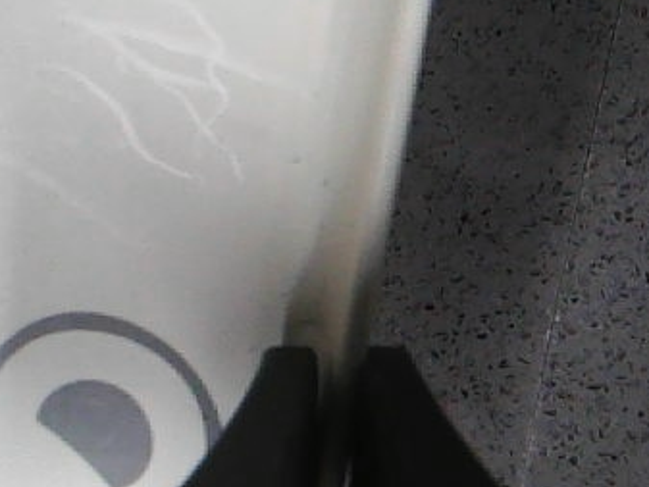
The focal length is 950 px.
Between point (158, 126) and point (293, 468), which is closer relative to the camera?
point (293, 468)

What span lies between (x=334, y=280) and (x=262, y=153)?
20 mm

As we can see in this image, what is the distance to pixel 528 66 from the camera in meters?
0.28

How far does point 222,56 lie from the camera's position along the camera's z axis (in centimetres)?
13.3

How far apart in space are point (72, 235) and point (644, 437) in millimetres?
197

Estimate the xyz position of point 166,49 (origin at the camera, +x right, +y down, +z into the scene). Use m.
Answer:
(-0.022, -0.027, 0.133)

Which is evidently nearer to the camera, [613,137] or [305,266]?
[305,266]

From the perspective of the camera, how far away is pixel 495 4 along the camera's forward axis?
28.2 centimetres

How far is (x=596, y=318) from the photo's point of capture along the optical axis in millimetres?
277

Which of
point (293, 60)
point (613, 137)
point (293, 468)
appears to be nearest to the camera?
point (293, 468)

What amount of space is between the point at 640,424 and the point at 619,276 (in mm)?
42

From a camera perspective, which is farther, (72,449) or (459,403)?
(459,403)

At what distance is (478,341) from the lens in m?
0.28

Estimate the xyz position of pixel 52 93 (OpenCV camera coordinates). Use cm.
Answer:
(-3.8, -2.1, 13.3)

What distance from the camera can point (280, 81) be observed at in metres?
0.13

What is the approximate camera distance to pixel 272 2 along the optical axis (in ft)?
0.43

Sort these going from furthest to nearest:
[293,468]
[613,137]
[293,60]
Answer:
[613,137], [293,60], [293,468]

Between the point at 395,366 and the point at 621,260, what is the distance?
183 millimetres

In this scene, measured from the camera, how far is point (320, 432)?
0.11 metres

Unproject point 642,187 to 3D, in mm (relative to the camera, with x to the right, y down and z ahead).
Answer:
(92, -16, 276)

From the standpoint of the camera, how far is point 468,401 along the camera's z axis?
11.08 inches

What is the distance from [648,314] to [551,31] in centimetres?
8.7

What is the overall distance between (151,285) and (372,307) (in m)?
0.03
